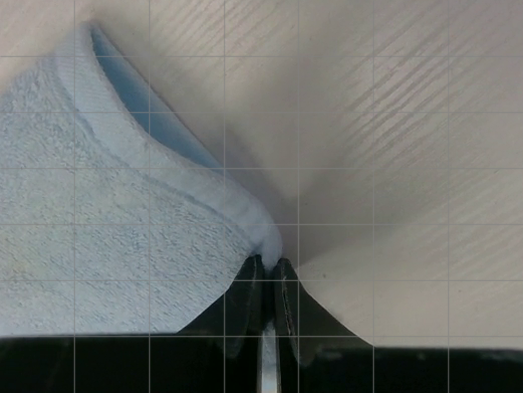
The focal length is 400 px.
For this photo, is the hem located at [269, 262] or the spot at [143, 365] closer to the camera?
the spot at [143, 365]
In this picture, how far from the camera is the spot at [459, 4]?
113 millimeters
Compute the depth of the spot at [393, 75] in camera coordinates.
123 millimeters
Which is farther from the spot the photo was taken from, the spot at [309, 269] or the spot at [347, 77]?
the spot at [309, 269]
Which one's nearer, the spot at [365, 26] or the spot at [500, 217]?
the spot at [365, 26]
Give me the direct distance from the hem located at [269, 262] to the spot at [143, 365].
109 millimeters
